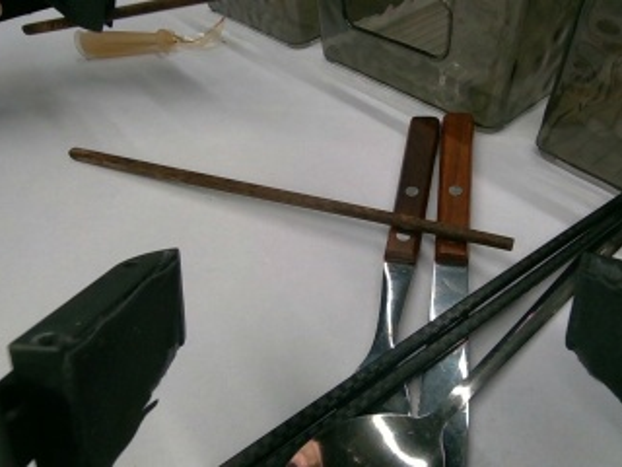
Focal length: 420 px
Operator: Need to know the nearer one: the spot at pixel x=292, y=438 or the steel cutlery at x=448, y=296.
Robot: The spot at pixel x=292, y=438
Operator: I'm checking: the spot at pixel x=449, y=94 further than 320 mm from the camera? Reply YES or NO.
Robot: NO
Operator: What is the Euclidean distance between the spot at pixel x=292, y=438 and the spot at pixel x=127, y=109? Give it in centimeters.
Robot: 25.6 cm
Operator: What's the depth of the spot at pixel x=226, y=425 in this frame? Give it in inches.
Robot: 5.5 in
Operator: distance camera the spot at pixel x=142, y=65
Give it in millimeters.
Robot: 345 mm
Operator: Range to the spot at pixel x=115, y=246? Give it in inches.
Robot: 8.1 in
